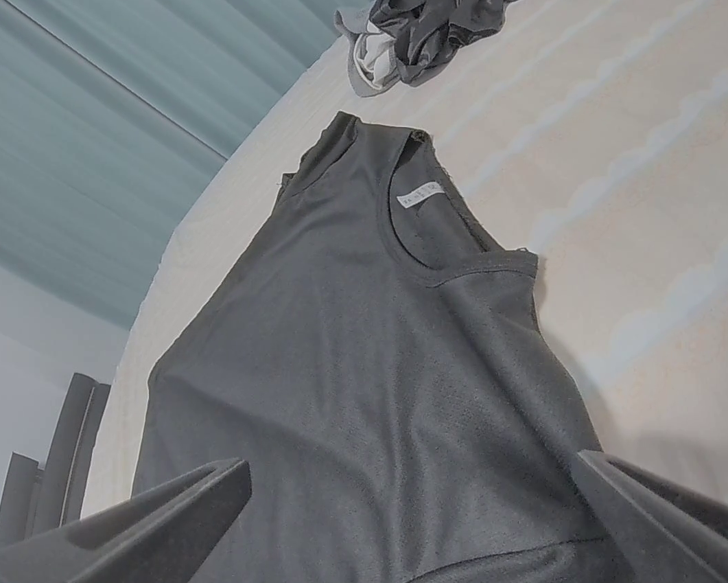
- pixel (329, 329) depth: 27 cm
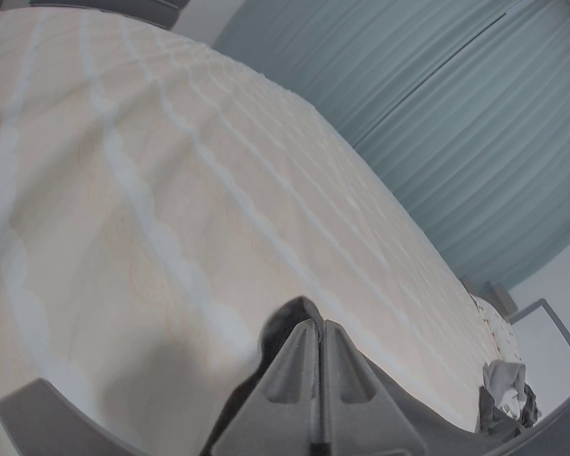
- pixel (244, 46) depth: 136 cm
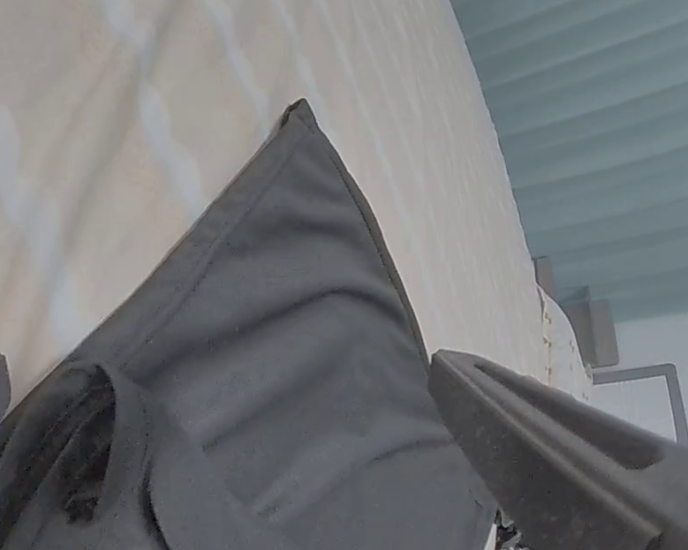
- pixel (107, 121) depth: 15 cm
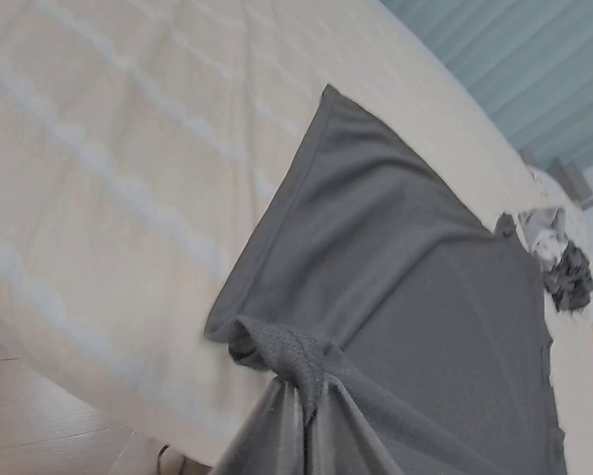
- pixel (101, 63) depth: 17 cm
